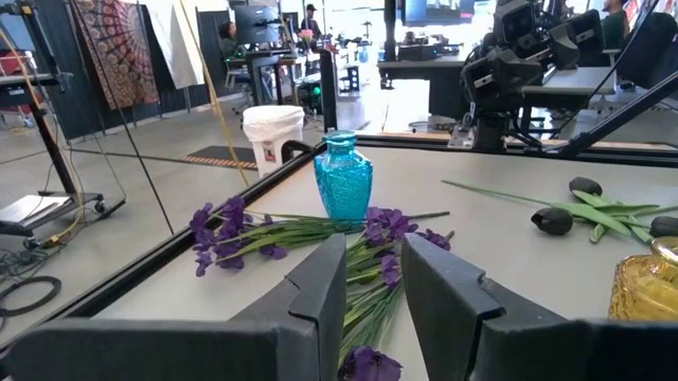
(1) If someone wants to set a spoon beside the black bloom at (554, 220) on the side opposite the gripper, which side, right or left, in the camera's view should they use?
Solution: right
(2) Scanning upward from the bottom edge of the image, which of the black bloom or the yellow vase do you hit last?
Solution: the black bloom
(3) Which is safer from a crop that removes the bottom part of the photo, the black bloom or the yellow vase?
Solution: the black bloom
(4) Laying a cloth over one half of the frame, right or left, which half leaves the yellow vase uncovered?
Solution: left
